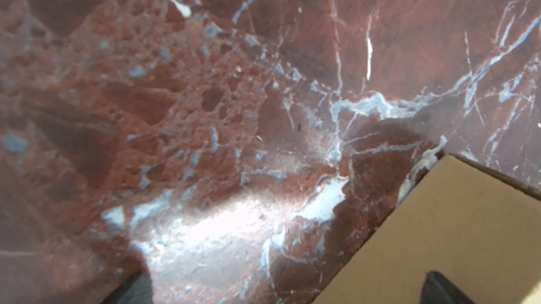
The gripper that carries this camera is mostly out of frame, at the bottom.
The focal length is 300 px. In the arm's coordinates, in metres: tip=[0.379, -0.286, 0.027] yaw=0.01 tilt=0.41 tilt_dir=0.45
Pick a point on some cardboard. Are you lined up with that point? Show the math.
Cardboard: pixel (509, 242)
Going straight down, the gripper lands at: (265, 252)
Offset right in the image ≈ 0.071 m
Offset up in the image ≈ 0.011 m
Image right, in the arm's axes = (cos(yaw), sin(yaw)) = (cos(0.01), sin(0.01)) = (1.000, 0.010)
Image up, in the arm's axes = (-sin(yaw), cos(yaw)) = (-0.010, 1.000)
Move = offset right × image right + offset up × image up = 0.071 × (1.000, 0.010) + 0.011 × (-0.010, 1.000) = (0.071, 0.012) m
Goal = tip + move = (0.379, -0.286) + (0.071, 0.012) = (0.450, -0.274) m
Length of the move = √(0.071² + 0.012²) = 0.072 m
Lined up (within 0.02 m)? 0.072 ≥ 0.02, so no
